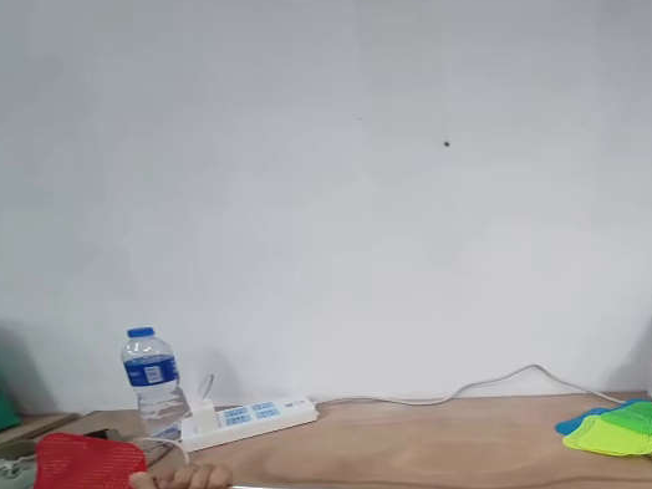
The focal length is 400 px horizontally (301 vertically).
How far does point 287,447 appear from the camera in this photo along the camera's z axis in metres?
0.56

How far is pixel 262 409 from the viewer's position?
69.2cm

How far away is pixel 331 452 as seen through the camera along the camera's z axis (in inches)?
20.56

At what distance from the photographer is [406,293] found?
706 mm

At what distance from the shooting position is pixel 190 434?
63.6cm

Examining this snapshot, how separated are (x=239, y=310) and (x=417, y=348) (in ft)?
1.10

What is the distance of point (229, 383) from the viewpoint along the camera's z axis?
810 millimetres

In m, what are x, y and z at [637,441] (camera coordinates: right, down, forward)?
(0.400, 0.336, 0.375)

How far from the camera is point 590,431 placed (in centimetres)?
43.4

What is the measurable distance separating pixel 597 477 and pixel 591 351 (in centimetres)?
33.4

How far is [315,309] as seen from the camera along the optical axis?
748mm

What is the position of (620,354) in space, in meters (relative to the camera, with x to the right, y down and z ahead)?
(0.529, 0.252, 0.582)

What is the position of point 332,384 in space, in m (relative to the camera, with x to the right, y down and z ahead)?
(0.001, 0.346, 0.738)

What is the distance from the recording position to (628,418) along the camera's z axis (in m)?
0.43

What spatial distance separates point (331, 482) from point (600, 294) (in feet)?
1.92

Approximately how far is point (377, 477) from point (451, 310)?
376 millimetres
